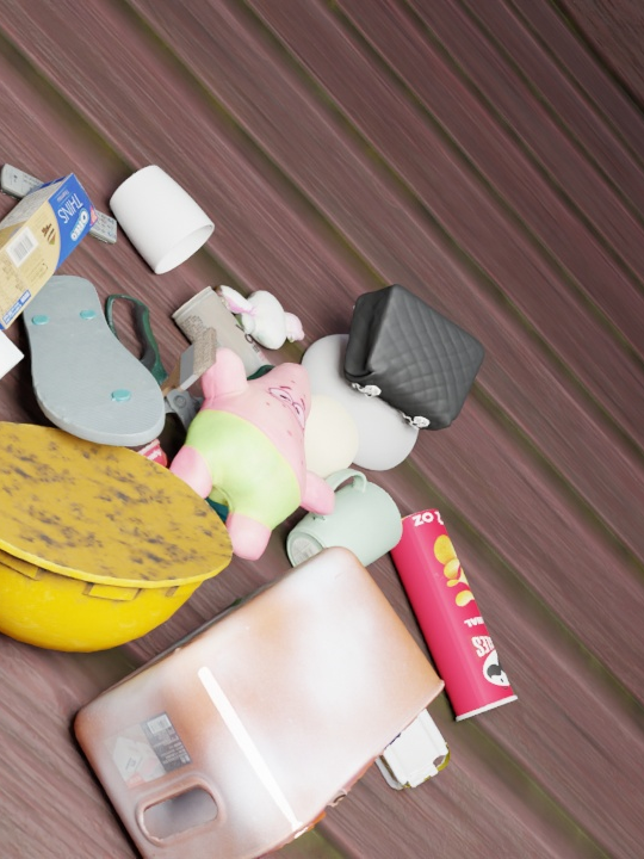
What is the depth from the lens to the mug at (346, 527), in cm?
112.0
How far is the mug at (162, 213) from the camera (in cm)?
118.4
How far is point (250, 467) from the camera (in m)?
0.970
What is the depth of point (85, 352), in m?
0.936
